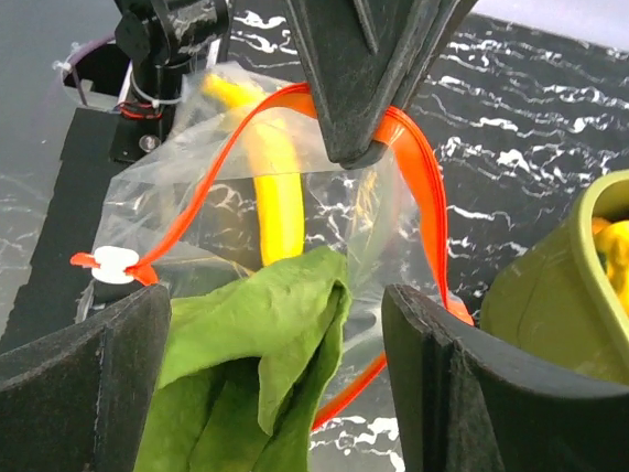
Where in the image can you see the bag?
(165, 204)

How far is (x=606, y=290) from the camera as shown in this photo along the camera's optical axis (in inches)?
12.15

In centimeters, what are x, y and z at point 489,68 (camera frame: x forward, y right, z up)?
(65.0, 23.6, 22.6)

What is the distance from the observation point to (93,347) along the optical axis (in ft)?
0.306

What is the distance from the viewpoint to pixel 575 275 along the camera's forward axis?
0.335m

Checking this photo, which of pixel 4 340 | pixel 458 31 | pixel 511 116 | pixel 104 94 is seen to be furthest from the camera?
pixel 458 31

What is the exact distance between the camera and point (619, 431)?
5.0 cm

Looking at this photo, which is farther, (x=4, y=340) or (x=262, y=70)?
(x=262, y=70)

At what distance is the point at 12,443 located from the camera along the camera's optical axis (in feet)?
0.215

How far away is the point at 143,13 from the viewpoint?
372 mm

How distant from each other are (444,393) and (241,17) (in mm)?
579

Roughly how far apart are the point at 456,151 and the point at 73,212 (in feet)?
1.368

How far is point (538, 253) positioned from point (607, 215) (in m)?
0.077

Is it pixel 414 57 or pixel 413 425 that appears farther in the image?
pixel 414 57

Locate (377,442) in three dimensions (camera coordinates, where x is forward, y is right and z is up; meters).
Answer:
(0.396, 0.052, -0.171)

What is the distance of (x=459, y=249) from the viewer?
504 millimetres

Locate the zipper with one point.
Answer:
[422, 189]

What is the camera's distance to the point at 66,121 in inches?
17.91

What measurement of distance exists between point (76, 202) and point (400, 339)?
1.240 feet
